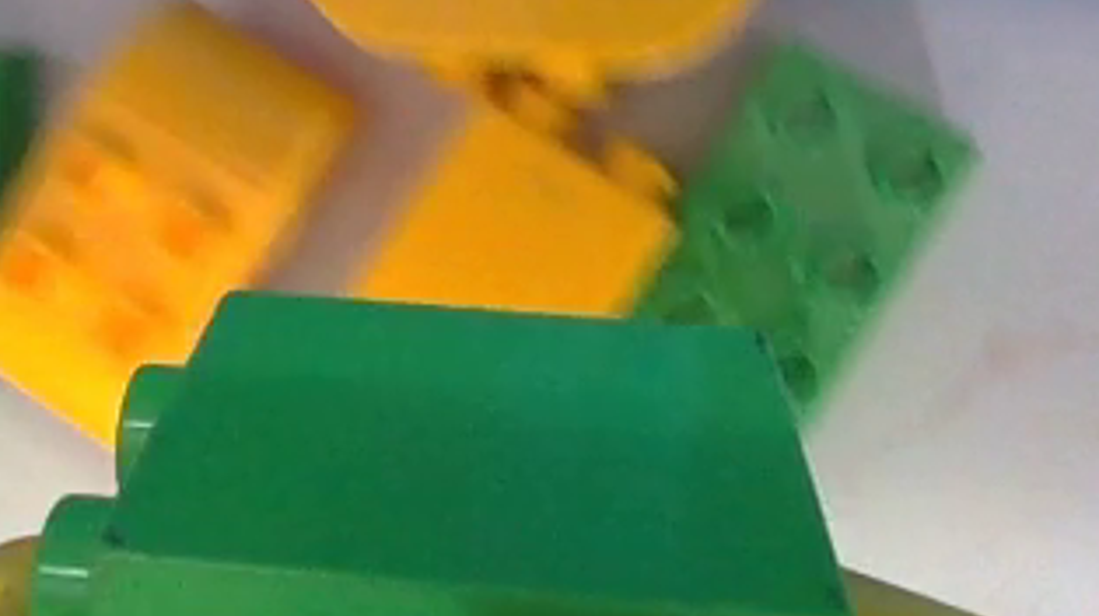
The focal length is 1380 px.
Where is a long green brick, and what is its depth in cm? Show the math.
Location: (824, 183)
Edge pixels: (708, 163), (899, 286)
Apparent size = √((899 - 708)² + (286 - 163)²) = 227 px
Physical size ≈ 3.1 cm
Depth = focal length · physical size / apparent size = 1380 · 3.1 / 227 = 18.8 cm
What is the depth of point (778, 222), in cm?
18.9
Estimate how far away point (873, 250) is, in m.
0.19
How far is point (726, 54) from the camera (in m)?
0.21
